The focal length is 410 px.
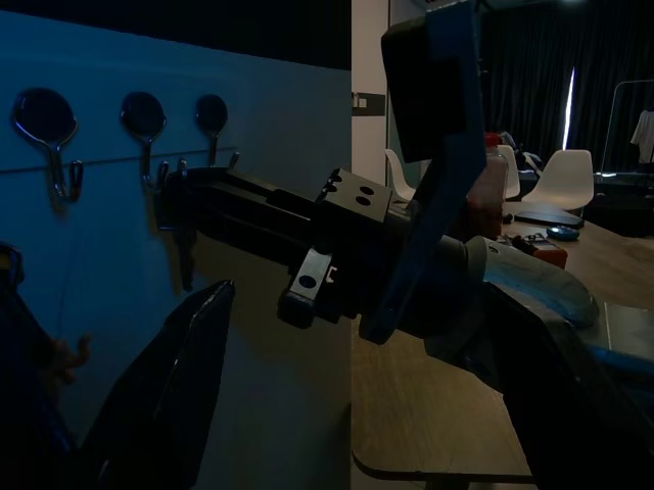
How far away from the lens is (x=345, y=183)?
17.5 centimetres

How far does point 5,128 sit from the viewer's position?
0.137 metres

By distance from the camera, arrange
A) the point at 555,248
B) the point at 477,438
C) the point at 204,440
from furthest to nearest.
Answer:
1. the point at 555,248
2. the point at 477,438
3. the point at 204,440

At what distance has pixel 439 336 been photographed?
0.591ft

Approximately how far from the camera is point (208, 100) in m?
0.211

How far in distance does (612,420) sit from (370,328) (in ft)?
0.334

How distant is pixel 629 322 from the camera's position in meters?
0.184

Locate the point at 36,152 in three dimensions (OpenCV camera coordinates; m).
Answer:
(-0.104, -0.034, 0.144)

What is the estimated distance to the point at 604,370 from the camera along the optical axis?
0.072 meters

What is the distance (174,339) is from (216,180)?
10.9 cm

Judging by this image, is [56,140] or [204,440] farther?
[56,140]

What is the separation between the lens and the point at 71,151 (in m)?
0.153

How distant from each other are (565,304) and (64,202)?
8.11 inches

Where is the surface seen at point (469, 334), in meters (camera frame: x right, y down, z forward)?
(0.061, 0.037, 0.173)

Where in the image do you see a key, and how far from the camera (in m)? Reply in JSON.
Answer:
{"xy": [185, 239], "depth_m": 0.201}

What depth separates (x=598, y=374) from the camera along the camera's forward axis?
0.071m

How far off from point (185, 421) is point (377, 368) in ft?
1.385

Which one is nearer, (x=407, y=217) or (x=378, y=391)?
(x=407, y=217)
